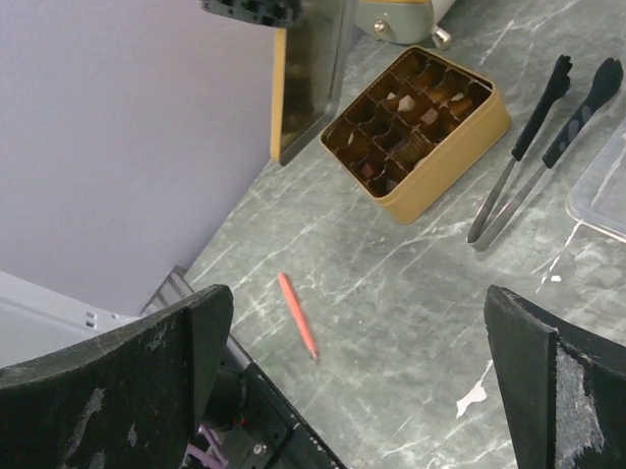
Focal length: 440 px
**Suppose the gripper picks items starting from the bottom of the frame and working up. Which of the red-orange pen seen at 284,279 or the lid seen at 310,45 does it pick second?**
The lid.

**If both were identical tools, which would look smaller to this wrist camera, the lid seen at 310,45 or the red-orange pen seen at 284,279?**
The red-orange pen.

